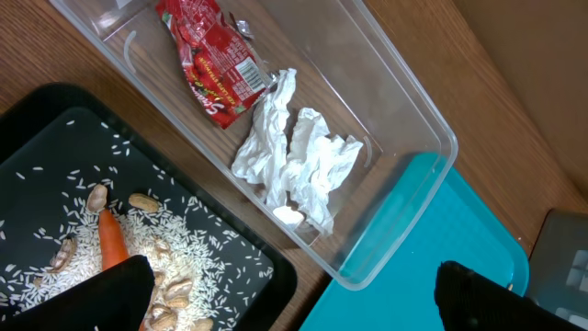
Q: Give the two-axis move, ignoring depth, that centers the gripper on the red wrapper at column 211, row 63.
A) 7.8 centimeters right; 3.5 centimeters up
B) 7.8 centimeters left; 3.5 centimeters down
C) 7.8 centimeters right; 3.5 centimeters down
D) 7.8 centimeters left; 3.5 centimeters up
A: D
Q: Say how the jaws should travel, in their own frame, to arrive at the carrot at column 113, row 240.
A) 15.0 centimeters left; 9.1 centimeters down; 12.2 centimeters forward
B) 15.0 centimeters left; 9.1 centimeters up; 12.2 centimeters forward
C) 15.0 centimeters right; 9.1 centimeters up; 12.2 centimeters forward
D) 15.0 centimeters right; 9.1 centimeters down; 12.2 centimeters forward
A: A
